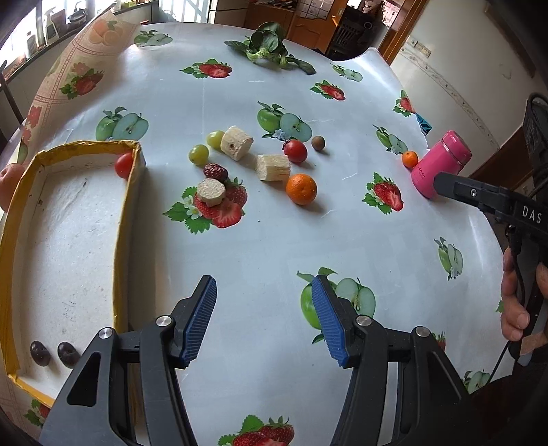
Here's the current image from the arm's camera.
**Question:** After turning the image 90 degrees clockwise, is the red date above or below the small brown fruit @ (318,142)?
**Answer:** above

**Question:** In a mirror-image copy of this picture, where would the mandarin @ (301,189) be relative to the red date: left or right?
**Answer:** left

